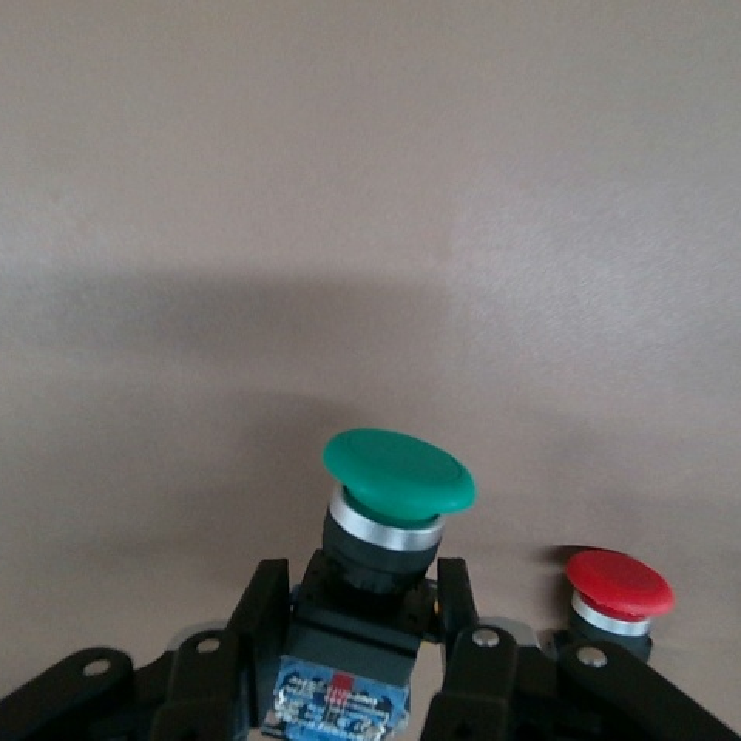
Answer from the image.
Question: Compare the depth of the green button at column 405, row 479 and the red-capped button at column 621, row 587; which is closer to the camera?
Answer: The green button is nearer.

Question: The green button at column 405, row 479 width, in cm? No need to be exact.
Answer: My estimate is 4 cm.

